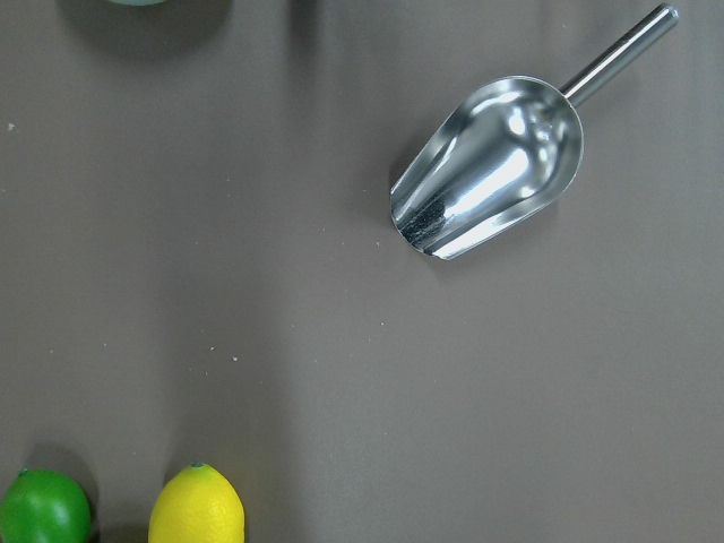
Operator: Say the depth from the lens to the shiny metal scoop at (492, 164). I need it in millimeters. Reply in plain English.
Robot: Seen from the camera, the shiny metal scoop at (492, 164) lies at a depth of 386 millimeters.
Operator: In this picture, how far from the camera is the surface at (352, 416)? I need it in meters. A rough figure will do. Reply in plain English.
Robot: The range from the camera to the surface at (352, 416) is 0.41 meters.
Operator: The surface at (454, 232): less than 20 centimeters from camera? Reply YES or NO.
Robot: NO
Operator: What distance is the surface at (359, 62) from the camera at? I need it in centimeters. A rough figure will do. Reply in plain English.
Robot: In this image, the depth of the surface at (359, 62) is roughly 41 centimeters.
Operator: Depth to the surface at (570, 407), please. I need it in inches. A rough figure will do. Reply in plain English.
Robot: The camera sees the surface at (570, 407) at a depth of 16 inches.
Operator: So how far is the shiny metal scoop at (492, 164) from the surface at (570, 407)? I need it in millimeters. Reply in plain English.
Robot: The vector from the shiny metal scoop at (492, 164) to the surface at (570, 407) has a length of 203 millimeters.
